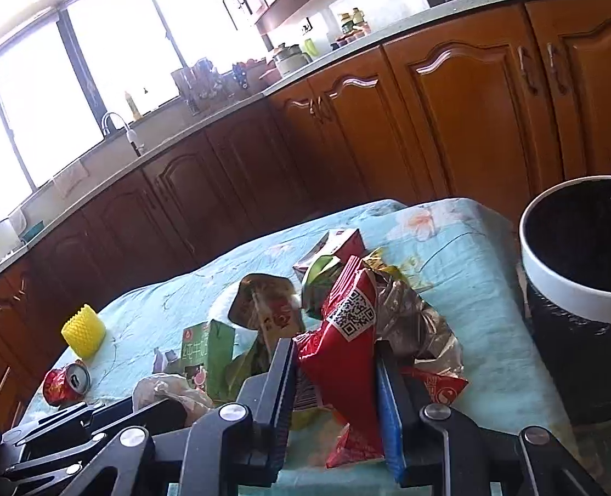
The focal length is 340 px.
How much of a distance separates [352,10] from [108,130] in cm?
145.3

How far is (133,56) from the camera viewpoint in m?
1.674

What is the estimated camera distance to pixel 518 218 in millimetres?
752

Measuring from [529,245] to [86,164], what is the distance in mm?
2006

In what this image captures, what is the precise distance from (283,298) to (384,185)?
1003mm

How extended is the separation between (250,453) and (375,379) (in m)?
0.053

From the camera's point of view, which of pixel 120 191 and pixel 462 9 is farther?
pixel 120 191

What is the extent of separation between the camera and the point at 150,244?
1.422m

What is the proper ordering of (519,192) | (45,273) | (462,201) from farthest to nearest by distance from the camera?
(45,273) → (519,192) → (462,201)

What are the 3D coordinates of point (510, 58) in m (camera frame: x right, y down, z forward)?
(0.412, -0.399, 0.521)

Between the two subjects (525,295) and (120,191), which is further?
(120,191)

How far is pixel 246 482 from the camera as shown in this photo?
0.066 metres

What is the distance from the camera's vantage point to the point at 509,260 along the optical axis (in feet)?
0.983

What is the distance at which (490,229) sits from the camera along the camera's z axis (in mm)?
346

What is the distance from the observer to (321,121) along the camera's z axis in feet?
4.118

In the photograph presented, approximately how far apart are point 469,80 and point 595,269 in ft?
1.803

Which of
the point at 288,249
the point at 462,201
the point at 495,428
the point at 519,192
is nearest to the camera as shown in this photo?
the point at 495,428

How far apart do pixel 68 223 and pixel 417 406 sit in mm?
1579

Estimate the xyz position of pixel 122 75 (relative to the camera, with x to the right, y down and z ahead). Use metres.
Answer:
(-1.148, -1.067, 1.664)

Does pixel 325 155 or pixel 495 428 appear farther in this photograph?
pixel 325 155

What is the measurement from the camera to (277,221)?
168.5 cm

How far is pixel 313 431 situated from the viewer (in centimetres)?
21.2

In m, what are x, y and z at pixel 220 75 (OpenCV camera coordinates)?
(-0.495, -0.981, 1.704)
